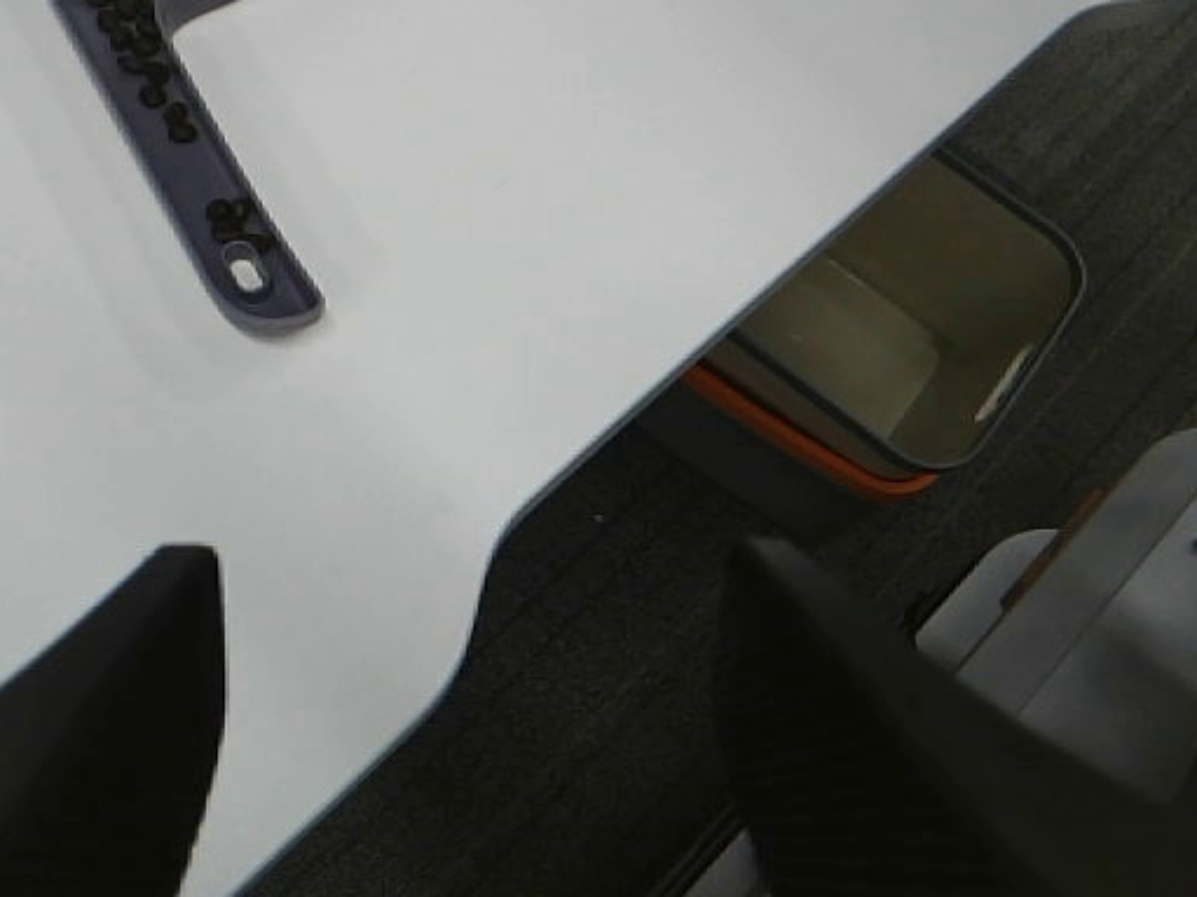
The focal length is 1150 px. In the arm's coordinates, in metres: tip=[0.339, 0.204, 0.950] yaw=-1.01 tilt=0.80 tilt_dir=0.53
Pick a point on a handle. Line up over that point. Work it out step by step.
Handle: at (237, 223)
Spot straight below the gripper: (409, 834)
Offset right in the picture ≈ -0.067 m
Offset up in the picture ≈ 0.174 m
Picture right, in the arm's axes = (cos(yaw), sin(yaw)) = (cos(-1.01), sin(-1.01)) = (0.532, -0.847)
Picture up, in the arm's axes = (-sin(yaw), cos(yaw)) = (0.847, 0.532)
Move = offset right × picture right + offset up × picture up = -0.067 × (0.532, -0.847) + 0.174 × (0.847, 0.532) = (0.112, 0.149) m
New position = tip + move = (0.339, 0.204) + (0.112, 0.149) = (0.451, 0.353) m
Length of the move = √(0.112² + 0.149²) = 0.186 m
Lined up before the move (within 0.02 m)? 0.186 ≥ 0.02, so no
